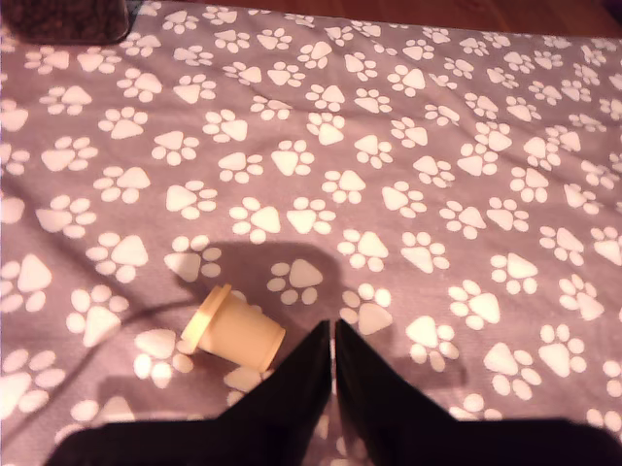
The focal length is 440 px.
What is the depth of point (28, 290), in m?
0.23
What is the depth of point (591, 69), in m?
0.46
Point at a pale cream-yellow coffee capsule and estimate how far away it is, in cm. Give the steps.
Position in the image: (227, 329)
Endpoints: (199, 308), (271, 360)
Size in pixels = √((271 − 199)² + (360 − 308)²) = 89 px
True size ≈ 4.3 cm
Depth = focal length × true size ÷ size in pixels = 440 × 4.3 ÷ 89 = 21.3 cm
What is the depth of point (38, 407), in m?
0.20
